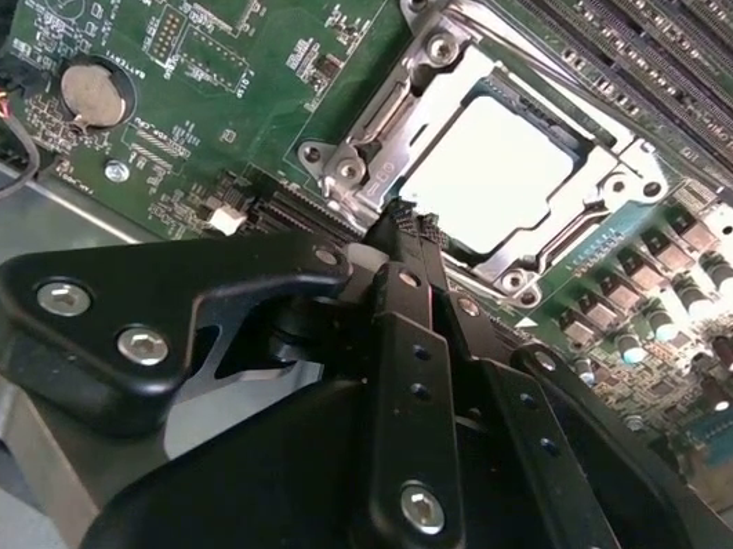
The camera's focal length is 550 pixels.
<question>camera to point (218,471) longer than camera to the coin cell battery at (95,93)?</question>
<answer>Nope.</answer>
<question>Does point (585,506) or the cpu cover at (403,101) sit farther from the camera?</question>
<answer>Farther: the cpu cover at (403,101)</answer>
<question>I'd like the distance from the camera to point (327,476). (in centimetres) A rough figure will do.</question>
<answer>About 7cm from the camera.</answer>
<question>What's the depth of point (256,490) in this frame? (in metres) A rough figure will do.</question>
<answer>That's 0.06m.</answer>
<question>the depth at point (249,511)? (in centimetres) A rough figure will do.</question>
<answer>It's roughly 6cm from the lens.</answer>
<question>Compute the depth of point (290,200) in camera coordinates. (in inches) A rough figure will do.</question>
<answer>7in.</answer>
